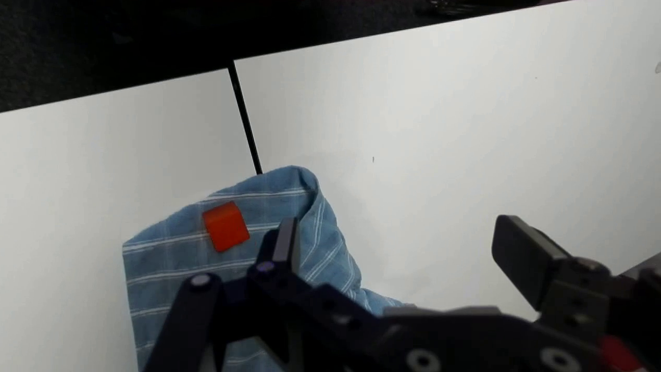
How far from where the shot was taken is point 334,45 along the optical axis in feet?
1.858

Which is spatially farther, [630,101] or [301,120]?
[630,101]

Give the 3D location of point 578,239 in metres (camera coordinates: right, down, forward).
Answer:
(0.635, 0.138, 0.926)

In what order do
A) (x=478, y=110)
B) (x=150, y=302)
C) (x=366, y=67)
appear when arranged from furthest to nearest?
(x=478, y=110)
(x=366, y=67)
(x=150, y=302)

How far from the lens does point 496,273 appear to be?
2.722ft

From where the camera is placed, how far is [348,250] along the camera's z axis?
25.90 inches

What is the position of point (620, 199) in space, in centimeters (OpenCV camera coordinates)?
(76.6, 3.5, 95.8)

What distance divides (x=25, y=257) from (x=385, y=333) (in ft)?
1.874

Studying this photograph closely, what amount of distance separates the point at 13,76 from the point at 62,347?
898 mm

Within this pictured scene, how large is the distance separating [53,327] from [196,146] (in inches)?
12.76

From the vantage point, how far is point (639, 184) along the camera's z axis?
3.217ft

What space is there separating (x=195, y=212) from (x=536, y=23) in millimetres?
737

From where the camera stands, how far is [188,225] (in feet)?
1.739

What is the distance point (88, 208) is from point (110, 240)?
0.176 ft

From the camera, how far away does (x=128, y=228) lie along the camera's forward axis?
19.97 inches

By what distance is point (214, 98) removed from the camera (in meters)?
0.514

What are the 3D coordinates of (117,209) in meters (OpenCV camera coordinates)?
(-0.299, 0.032, 0.496)

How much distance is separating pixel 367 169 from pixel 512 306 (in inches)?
21.70

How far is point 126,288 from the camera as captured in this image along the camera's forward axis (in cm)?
52.3

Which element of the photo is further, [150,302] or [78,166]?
[150,302]

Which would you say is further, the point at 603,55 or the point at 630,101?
the point at 630,101

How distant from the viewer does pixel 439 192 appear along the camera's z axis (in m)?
0.714

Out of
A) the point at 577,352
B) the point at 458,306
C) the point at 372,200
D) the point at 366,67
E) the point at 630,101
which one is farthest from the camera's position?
the point at 630,101
